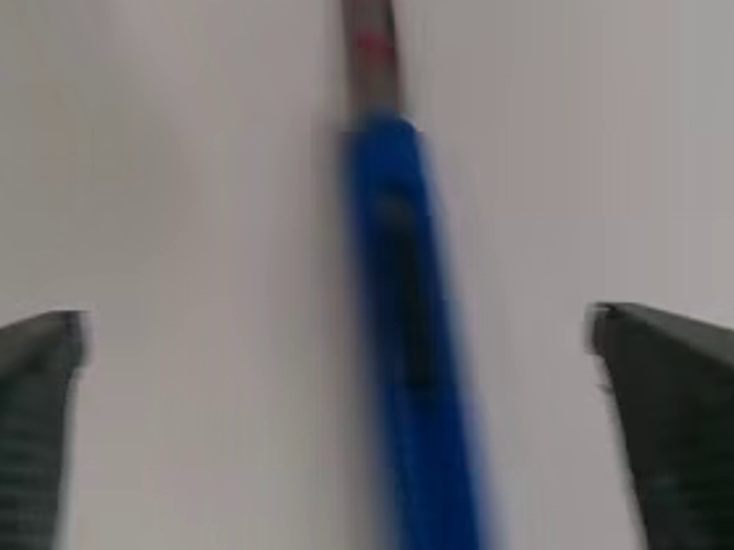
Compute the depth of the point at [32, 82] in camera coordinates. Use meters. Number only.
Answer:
0.167
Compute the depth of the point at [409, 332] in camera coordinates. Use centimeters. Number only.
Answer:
16.5
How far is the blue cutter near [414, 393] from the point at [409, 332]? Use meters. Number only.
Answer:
0.010
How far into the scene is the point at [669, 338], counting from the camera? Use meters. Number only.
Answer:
0.088
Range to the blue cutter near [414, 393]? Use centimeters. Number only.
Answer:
16.2
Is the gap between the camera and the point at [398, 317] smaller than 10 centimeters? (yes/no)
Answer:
No
